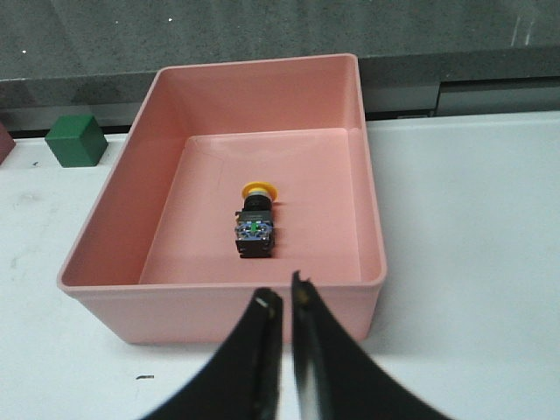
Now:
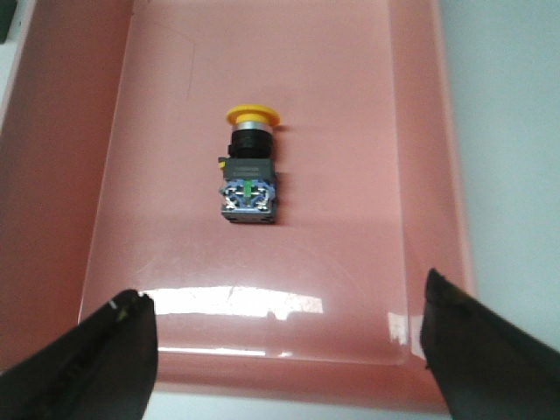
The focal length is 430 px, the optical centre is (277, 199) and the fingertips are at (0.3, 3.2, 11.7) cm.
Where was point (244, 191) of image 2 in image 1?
[251, 229]
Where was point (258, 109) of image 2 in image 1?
[263, 184]
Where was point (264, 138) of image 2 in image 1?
[266, 201]
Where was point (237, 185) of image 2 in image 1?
[246, 225]
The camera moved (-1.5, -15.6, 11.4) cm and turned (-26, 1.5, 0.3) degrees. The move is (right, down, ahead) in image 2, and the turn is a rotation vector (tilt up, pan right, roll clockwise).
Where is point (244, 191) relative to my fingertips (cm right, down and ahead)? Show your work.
In image 1: (251, 229)
Lens distortion: small
Corrected for the turn = (251, 229) rotated by (26, -1.5, -0.3) degrees = (237, 25)
Disparity in y = 25 - 191 = -166 px
Pixels from centre = 25 - 199 = -174 px
Depth = (focal length · move down - pixels from centre · move ahead) / disparity = (430 · (-15.6) - (-174) · 11.4) / (-166) = (-6708 - (-1983.6)) / (-166) = -4724.4 / (-166) = 28.5 cm
Right of the camera = (x - centre x) · depth / focal length = (244 - 277) · 28.5 / 430 = -2.2 cm
Down from the camera = (y - centre y) · depth / focal length = (191 - 199) · 28.5 / 430 = -0.5 cm
From the fingertips = (right, down, depth) - fingertips = (-2.2, -0.5, 28.5) - (0.3, 3.2, 11.7) = (-2.5, -3.7, 16.8) cm
Between the fingers? no
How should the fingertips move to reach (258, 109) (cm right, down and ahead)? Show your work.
In image 1: (263, 184)
Lens distortion: small
Corrected for the turn = (263, 184) rotated by (26, -1.5, -0.3) degrees = (248, -30)
Disparity in y = -30 - 109 = -139 px
Pixels from centre = -30 - 199 = -229 px
Depth = (focal length · move down - pixels from centre · move ahead) / disparity = (430 · (-15.6) - (-229) · 11.4) / (-139) = (-6708 - (-2610.6)) / (-139) = -4097.4 / (-139) = 29.5 cm
Right of the camera = (x - centre x) · depth / focal length = (258 - 277) · 29.5 / 430 = -1.3 cm
Down from the camera = (y - centre y) · depth / focal length = (109 - 199) · 29.5 / 430 = -6.2 cm
From the fingertips = (right, down, depth) - fingertips = (-1.3, -6.2, 29.5) - (0.3, 3.2, 11.7) = (-1.6, -9.4, 17.8) cm
Between the fingers? no
